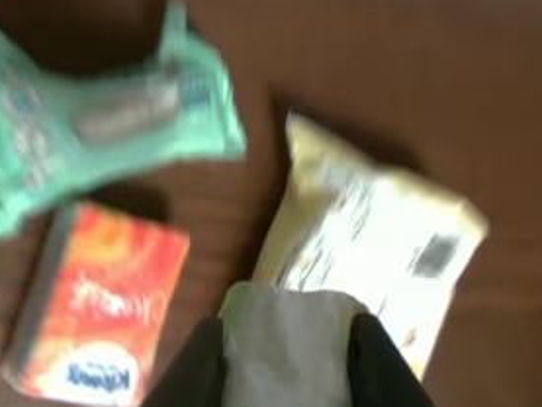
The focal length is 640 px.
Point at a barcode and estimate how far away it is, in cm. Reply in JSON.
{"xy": [439, 249], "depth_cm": 32.5}
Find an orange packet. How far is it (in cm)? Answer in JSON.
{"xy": [79, 361], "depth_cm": 24.1}
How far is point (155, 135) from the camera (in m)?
0.254
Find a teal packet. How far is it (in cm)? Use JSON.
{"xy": [61, 132], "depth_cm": 23.2}
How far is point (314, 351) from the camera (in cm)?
8.2
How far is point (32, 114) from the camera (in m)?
0.228
